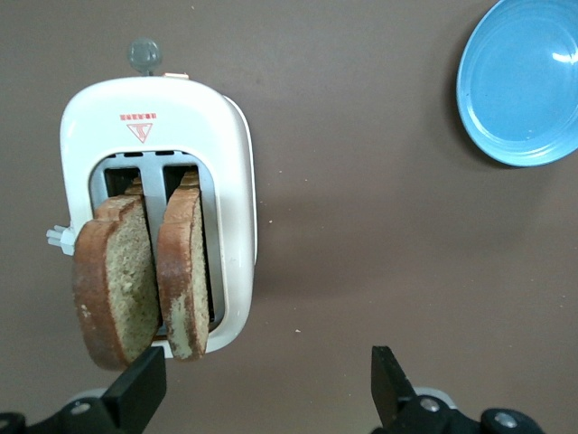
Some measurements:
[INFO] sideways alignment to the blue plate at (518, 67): right 277mm
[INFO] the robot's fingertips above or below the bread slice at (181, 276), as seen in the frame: below
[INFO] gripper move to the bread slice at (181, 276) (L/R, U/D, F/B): left 51mm, then up 29mm, then forward 32mm
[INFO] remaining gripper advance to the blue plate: 266mm
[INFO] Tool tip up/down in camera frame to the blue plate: up
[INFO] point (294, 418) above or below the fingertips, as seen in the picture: below
